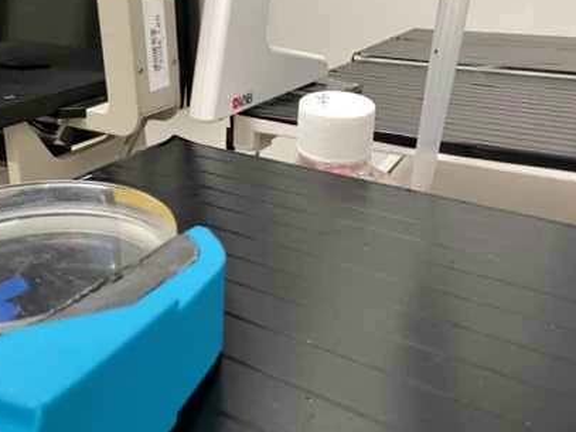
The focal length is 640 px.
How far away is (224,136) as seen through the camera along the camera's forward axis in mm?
411

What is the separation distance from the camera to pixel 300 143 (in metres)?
0.32

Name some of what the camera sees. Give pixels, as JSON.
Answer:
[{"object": "dish", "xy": [4, 241]}]

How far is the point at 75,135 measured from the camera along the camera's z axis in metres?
0.37

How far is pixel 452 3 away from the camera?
289 mm

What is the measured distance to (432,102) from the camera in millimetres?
304
